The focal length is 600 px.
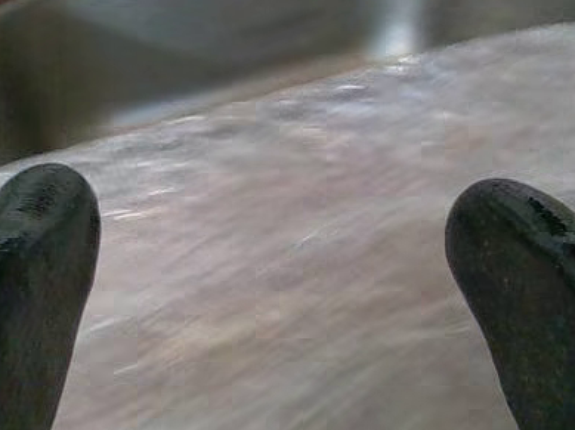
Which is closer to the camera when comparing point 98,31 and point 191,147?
point 191,147

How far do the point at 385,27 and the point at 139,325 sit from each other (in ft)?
1.570

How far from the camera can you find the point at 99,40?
0.455 meters

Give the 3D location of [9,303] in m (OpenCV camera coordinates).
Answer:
(-0.032, 0.010, 0.068)

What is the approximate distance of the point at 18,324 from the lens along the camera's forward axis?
69 millimetres

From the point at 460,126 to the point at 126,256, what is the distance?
9.9 centimetres

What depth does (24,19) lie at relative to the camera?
0.400 metres

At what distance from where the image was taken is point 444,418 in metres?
0.106

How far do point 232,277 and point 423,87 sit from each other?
0.311ft

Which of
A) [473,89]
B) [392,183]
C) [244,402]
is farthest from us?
[473,89]

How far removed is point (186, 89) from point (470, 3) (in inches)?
9.72

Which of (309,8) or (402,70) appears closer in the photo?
(402,70)

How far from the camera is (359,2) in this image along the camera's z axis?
20.80 inches

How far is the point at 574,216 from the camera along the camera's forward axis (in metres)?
0.087

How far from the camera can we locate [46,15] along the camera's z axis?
41.7 cm

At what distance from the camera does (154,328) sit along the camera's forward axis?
4.78 inches

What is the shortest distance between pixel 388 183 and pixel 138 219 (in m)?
0.063

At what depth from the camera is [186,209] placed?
0.489 feet

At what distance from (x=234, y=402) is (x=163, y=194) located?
0.063m

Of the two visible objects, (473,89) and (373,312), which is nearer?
(373,312)

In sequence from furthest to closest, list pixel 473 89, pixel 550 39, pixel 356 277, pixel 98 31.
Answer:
pixel 98 31, pixel 550 39, pixel 473 89, pixel 356 277

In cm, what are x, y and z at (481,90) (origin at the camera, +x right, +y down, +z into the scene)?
(5.9, -3.8, 18.5)

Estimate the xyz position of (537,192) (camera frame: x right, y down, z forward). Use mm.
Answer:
(37, -3, 93)
